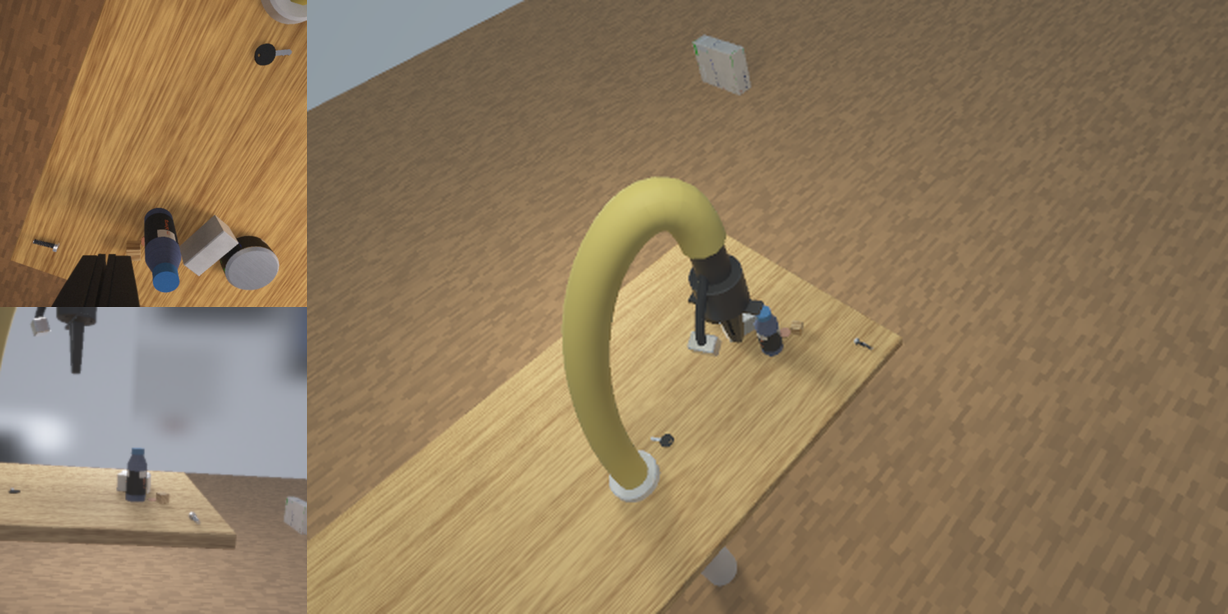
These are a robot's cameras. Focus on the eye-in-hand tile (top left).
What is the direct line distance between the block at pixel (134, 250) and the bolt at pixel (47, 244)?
Around 14.1 cm.
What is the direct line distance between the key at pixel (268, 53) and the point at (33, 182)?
Around 108.8 cm.
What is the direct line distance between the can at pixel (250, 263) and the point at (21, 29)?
Around 107.1 cm.
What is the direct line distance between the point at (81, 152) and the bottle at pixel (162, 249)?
Around 17.2 cm.
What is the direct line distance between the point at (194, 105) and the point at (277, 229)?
Around 25.0 cm.
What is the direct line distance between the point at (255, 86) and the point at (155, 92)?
Around 13.6 cm.
